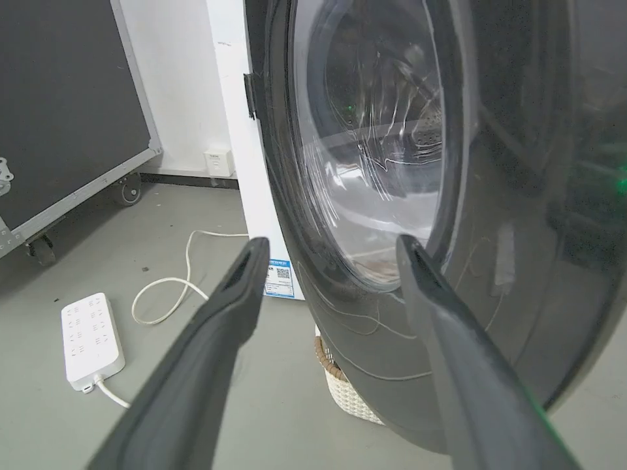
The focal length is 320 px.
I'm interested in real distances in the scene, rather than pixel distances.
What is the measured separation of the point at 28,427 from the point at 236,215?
716mm

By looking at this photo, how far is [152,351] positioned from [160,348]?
0.017m

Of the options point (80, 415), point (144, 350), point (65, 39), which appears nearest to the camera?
point (80, 415)

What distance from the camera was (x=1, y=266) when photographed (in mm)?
987

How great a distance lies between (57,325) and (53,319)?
3.0cm

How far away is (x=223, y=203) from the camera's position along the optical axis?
1206mm

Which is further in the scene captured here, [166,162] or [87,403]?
[166,162]

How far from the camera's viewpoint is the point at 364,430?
0.518 m

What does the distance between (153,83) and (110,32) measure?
18.6cm

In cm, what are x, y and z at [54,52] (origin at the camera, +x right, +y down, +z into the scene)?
(-66.9, -47.2, 83.5)

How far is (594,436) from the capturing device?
1.539 feet

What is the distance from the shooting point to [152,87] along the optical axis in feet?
3.739

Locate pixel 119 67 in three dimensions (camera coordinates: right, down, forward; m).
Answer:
(-0.620, -0.536, 1.039)

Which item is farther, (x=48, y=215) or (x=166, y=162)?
(x=166, y=162)

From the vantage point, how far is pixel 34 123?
2.674 feet

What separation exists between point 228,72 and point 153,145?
35.51 inches

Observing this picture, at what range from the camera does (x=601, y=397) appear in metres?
0.515

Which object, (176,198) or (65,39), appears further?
(176,198)

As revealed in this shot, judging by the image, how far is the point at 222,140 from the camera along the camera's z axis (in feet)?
3.892

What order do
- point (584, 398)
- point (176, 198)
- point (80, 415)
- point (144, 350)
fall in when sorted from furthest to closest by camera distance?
point (176, 198) → point (144, 350) → point (80, 415) → point (584, 398)

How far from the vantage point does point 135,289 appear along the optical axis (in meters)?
0.855

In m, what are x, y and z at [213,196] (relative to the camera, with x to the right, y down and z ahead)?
(-0.382, -0.149, 1.258)

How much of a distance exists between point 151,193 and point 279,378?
100.6 centimetres
